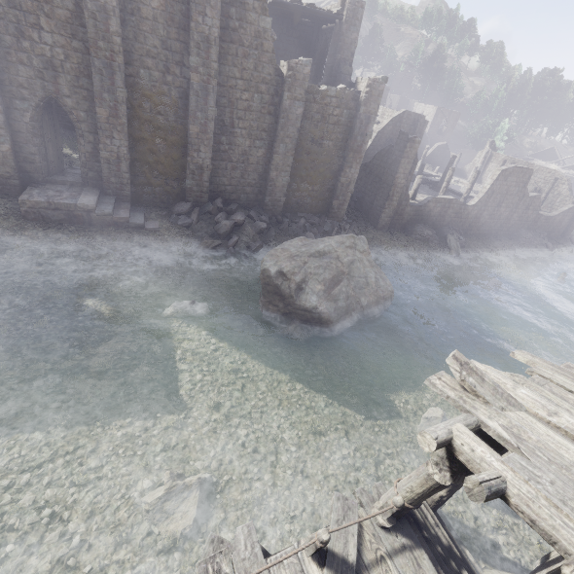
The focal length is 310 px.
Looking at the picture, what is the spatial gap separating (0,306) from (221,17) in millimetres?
15776

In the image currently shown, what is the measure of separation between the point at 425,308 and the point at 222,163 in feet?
49.8

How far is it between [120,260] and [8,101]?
336 inches

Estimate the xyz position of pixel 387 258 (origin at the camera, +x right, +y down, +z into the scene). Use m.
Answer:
(7.50, -2.15, 23.11)

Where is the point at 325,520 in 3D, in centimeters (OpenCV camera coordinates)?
(99, 597, 808)

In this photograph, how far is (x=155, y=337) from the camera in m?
12.0

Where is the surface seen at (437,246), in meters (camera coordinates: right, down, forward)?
(13.07, -3.53, 26.97)

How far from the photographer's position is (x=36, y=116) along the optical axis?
1462 centimetres

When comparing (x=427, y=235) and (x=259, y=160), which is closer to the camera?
(x=259, y=160)

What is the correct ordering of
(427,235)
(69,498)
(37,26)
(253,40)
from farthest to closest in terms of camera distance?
(427,235) > (253,40) > (37,26) > (69,498)

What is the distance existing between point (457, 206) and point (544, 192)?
1866 centimetres

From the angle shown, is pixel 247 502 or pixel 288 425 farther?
pixel 288 425

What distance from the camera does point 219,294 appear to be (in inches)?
597

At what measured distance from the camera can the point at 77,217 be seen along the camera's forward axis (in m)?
15.5

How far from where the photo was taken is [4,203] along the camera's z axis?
15107 millimetres

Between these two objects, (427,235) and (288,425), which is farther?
(427,235)

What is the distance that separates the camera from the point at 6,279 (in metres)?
12.3

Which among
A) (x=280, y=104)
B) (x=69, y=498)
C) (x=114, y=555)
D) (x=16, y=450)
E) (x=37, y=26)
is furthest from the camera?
(x=280, y=104)

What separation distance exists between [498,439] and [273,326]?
1014 cm

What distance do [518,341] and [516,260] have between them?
50.7 ft

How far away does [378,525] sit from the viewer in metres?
5.86

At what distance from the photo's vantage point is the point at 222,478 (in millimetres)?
8458

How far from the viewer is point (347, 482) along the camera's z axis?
29.7 ft
